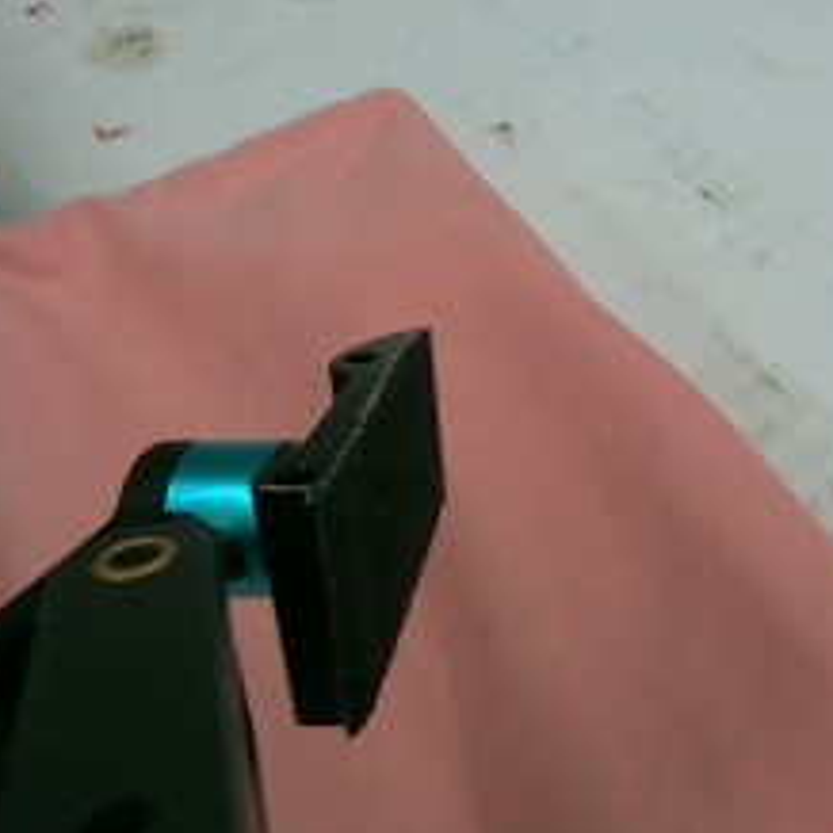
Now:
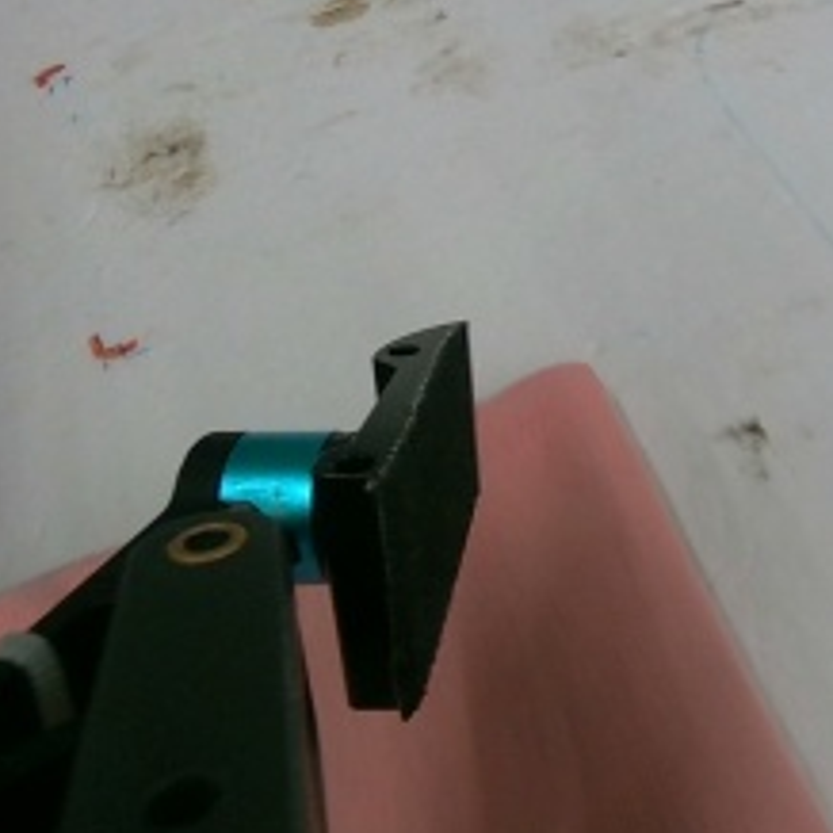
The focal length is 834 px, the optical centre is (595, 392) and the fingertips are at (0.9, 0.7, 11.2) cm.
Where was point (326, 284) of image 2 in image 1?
[245, 92]
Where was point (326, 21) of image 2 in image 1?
out of view
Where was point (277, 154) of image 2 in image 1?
[203, 36]
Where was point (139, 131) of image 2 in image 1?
[107, 31]
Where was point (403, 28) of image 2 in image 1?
out of view
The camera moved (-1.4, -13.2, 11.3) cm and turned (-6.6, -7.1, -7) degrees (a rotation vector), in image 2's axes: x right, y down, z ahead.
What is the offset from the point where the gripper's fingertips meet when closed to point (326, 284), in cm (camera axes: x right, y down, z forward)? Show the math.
Same point in image 1: (245, 92)
Lens distortion: small
With the camera's turn undone = (245, 92) rotated by (6.6, 7.1, 7) degrees = (391, -42)
Shift in y = -42 − 284 = -326 px
Pixels from centre = -42 − 392 = -434 px
Depth = (focal length × move down − pixels from centre × move ahead) ÷ shift = (834 × (-13.2) − (-434) × 11.3) ÷ (-326) = (-11008.8 − (-4904.2)) ÷ (-326) = -6104.6 ÷ (-326) = 18.7 cm
Right of the camera = (x − centre x) × depth ÷ focal length = (326 − 595) × 18.7 ÷ 834 = -6.0 cm
Down from the camera = (y − centre y) × depth ÷ focal length = (284 − 392) × 18.7 ÷ 834 = -2.4 cm
Offset = (right, down, depth) − fingertips = (-6.0, -2.4, 18.7) − (0.9, 0.7, 11.2) = (-6.9, -3.1, 7.5) cm
Would the fingertips close on that exact spot? no
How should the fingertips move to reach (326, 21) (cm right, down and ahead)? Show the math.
Same point in image 1: out of view, so can't triangulate
Depth by eye ≈ 22.9 cm
Right of the camera = (x − centre x) × depth ÷ focal length = (326 − 595) × 22.9 ÷ 834 = -7.4 cm
Down from the camera = (y − centre y) × depth ÷ focal length = (21 − 392) × 22.9 ÷ 834 = -10.2 cm
Offset = (right, down, depth) − fingertips = (-7.4, -10.2, 22.9) − (0.9, 0.7, 11.2) = (-8.3, -10.9, 11.7) cm
Would the fingertips close on that exact spot? no
